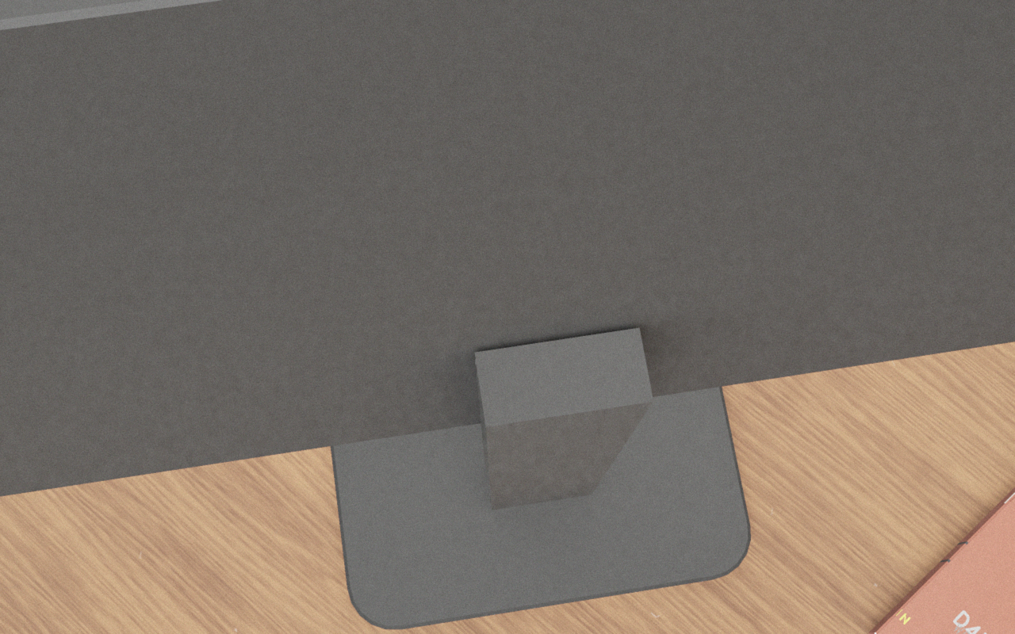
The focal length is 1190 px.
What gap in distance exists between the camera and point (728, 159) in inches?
10.16

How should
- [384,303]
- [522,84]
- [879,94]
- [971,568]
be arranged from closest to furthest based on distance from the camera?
[522,84] < [879,94] < [384,303] < [971,568]

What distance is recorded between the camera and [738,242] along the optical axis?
32.0 centimetres

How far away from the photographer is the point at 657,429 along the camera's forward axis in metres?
0.656

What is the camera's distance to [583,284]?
13.22 inches

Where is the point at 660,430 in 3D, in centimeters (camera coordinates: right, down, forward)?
(8.4, 6.3, 65.6)

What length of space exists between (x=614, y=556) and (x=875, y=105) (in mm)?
433

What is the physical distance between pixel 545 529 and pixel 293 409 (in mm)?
240

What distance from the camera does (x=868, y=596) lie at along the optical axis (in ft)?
2.111

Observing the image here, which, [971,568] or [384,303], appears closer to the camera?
[384,303]

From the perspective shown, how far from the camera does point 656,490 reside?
0.647m

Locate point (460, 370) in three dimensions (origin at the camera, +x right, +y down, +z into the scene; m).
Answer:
(-0.017, 0.019, 0.419)

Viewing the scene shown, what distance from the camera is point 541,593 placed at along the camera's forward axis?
63.3 cm

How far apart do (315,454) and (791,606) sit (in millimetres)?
273

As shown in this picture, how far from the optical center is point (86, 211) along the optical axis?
0.231 metres

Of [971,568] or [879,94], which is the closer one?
[879,94]

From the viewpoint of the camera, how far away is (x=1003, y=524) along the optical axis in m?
0.641

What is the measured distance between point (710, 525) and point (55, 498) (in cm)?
35.9

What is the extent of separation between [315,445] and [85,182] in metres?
0.313

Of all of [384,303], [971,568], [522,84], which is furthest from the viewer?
[971,568]

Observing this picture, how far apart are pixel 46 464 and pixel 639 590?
1.035 ft

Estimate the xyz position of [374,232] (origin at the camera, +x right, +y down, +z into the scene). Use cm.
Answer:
(-3.0, -1.9, 26.8)
